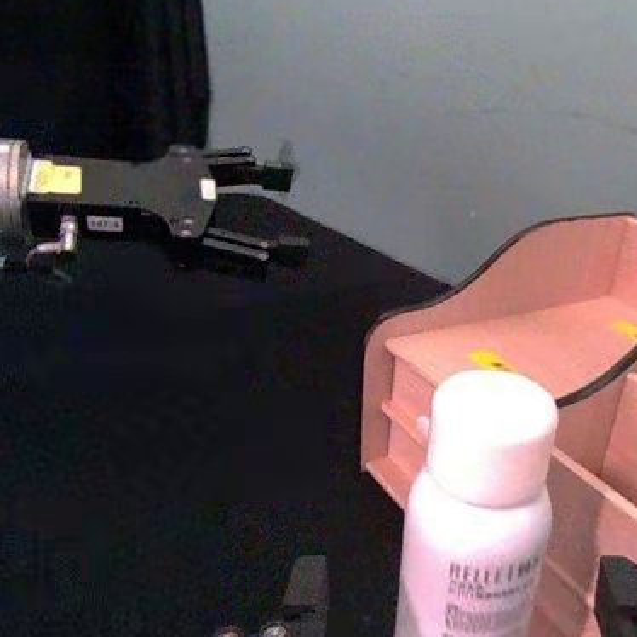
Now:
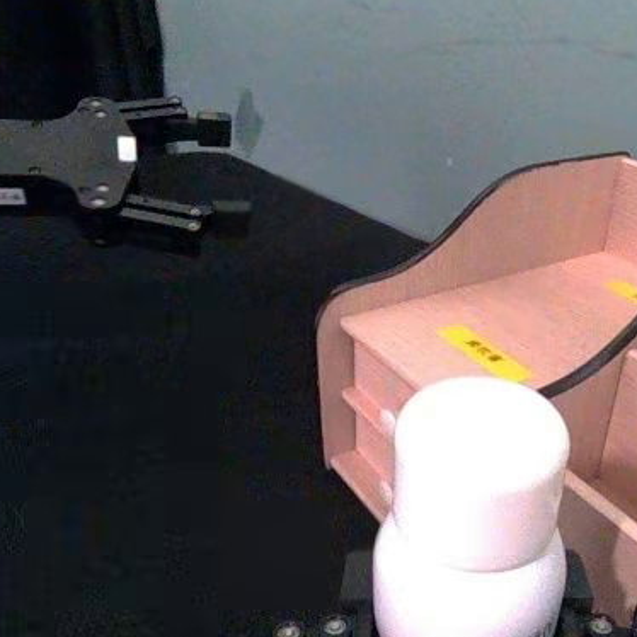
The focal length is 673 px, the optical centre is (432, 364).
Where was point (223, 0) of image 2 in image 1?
[272, 61]
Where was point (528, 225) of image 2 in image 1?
[546, 270]
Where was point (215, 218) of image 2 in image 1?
[280, 250]
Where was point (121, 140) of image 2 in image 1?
[204, 182]
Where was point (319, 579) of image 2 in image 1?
[357, 560]
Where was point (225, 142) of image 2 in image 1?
[285, 187]
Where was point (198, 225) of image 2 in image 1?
[266, 255]
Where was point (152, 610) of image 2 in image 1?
[217, 576]
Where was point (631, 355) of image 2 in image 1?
[629, 377]
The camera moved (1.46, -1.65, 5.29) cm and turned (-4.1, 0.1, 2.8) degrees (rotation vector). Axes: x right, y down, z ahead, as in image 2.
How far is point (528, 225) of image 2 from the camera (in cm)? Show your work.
Match in image 1: (546, 270)
Lens distortion: small
With the camera's turn undone = (546, 270) rotated by (4.1, -0.1, -2.8) degrees = (540, 215)
Shift in x = 540 − 528 = 12 px
Pixels from centre = 540 − 432 = 108 px
Depth = (focal length × move right − pixels from centre × move ahead) ÷ shift = (673 × 1.46 − 108 × 5.29) ÷ 12 = (982.58 − 571.32) ÷ 12 = 411.26 ÷ 12 = 34.3 cm
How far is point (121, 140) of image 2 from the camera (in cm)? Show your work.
Match in image 1: (204, 182)
Lens distortion: small
With the camera's turn undone = (204, 182) rotated by (4.1, -0.1, -2.8) degrees = (188, 141)
Shift in x = 188 − 121 = 67 px
Pixels from centre = 188 − 432 = -244 px
Depth = (focal length × move right − pixels from centre × move ahead) ÷ shift = (673 × 1.46 − (-244) × 5.29) ÷ 67 = (982.58 − (-1290.76)) ÷ 67 = 2273.34 ÷ 67 = 33.9 cm
